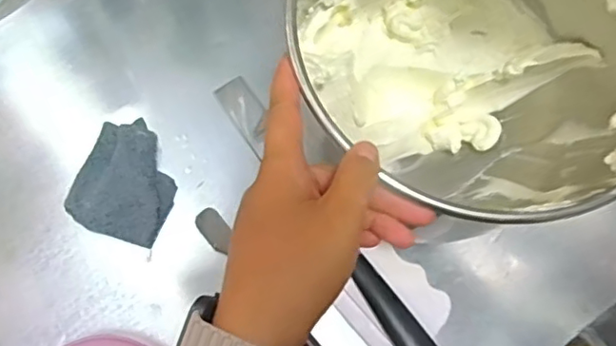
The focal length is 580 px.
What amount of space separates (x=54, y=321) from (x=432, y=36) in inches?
16.00

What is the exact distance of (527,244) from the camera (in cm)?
144.3

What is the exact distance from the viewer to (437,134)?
54.0cm

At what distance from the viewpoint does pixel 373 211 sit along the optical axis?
12.93 inches

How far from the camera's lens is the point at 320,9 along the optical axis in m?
0.48

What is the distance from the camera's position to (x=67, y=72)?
0.92 metres

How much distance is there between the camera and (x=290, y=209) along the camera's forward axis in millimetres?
271

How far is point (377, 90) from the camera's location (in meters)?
0.54

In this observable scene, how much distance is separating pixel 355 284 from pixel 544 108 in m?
0.20

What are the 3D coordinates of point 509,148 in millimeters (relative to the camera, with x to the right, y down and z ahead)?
(161, -18, 519)

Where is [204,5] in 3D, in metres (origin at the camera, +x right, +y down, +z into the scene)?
(-0.160, -0.249, 0.864)

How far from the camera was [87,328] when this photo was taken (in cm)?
47.2

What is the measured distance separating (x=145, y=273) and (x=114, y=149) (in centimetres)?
11.3

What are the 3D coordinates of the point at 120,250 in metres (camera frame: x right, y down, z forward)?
(-0.168, 0.069, 0.494)

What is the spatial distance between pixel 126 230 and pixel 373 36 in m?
0.27

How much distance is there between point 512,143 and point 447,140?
0.05m

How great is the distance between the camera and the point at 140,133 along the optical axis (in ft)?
1.64
